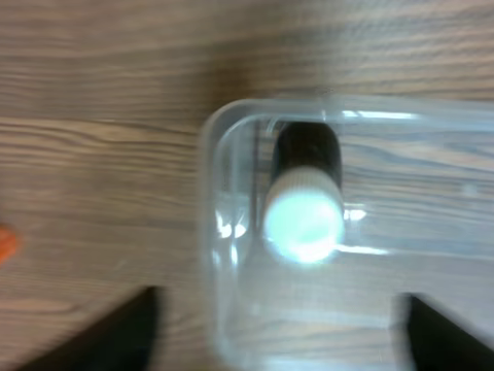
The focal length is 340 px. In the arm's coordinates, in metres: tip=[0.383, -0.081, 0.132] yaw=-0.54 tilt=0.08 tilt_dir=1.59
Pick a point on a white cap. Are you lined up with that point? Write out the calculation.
White cap: pixel (303, 215)
Where the gripper would land: (281, 253)
Gap right in the picture: about 0.008 m
Gap up in the picture: about 0.015 m
Picture right, in the arm's axes = (cos(yaw), sin(yaw)) = (cos(-0.54), sin(-0.54)) = (0.858, -0.514)
Picture up, in the arm's axes = (-sin(yaw), cos(yaw)) = (0.514, 0.858)
Move = gap right * picture right + gap up * picture up = 0.008 * (0.858, -0.514) + 0.015 * (0.514, 0.858) = (0.015, 0.009) m
New position = tip + move = (0.383, -0.081) + (0.015, 0.009) = (0.398, -0.072) m
Length of the move = sqrt(0.015^2 + 0.009^2) = 0.017 m
Lined up (within 0.02 m)? 0.017 < 0.02, so yes
